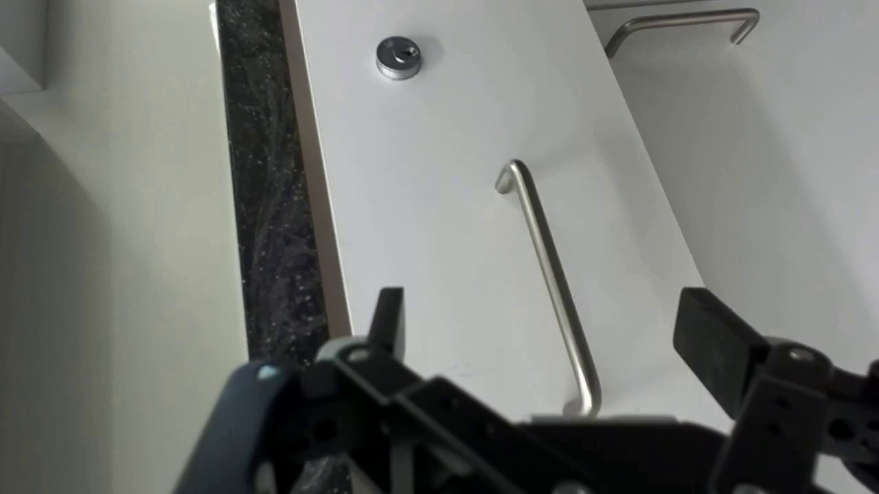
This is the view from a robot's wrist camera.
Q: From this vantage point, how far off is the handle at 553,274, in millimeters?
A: Roughly 186 mm
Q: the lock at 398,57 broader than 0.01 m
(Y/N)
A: Y
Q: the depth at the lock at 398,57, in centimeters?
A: Roughly 24.7 cm
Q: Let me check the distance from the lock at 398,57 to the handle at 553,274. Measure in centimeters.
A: Roughly 13.5 cm
